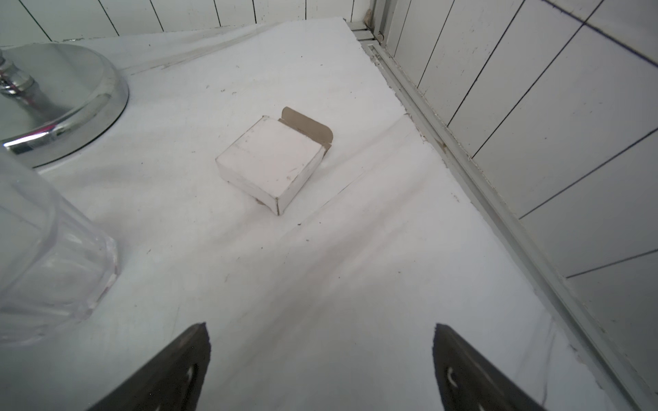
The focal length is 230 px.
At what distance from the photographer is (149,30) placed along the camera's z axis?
31.1 cm

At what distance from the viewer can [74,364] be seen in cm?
12.0

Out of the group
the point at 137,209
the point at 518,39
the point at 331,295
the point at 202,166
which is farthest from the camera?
the point at 518,39

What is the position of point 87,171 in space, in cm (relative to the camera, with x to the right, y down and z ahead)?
(-19.2, -2.6, 18.6)

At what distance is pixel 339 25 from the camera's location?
1.164 ft

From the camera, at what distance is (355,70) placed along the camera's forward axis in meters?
0.29

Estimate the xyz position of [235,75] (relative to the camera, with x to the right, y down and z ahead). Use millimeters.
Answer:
(-101, -139, 264)

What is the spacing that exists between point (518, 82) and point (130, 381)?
0.34 m

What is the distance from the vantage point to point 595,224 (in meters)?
0.19

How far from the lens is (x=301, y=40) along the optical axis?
0.32 m

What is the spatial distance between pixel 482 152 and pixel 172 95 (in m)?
0.35

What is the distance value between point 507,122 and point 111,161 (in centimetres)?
38.1

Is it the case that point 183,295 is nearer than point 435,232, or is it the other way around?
point 183,295

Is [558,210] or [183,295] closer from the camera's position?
[183,295]

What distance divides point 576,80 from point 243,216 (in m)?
0.29

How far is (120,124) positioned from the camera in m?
0.21

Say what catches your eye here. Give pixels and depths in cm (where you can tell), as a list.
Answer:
- small white carton (273,163): 17.3 cm
- clear cup (43,249)

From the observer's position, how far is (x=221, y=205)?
0.18m
